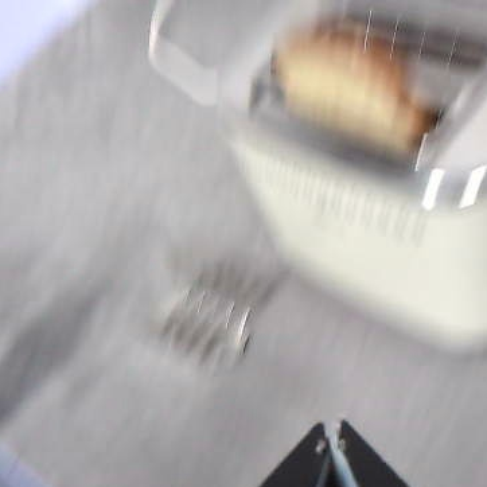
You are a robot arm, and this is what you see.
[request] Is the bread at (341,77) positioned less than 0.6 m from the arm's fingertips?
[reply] yep
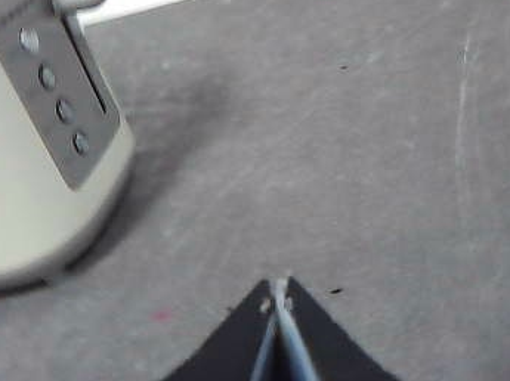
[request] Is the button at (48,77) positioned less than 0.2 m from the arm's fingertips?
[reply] nope
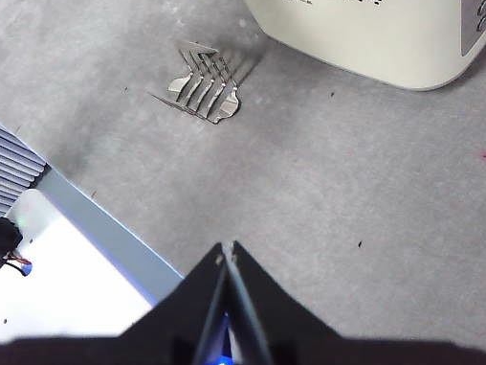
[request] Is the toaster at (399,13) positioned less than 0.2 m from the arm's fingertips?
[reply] nope
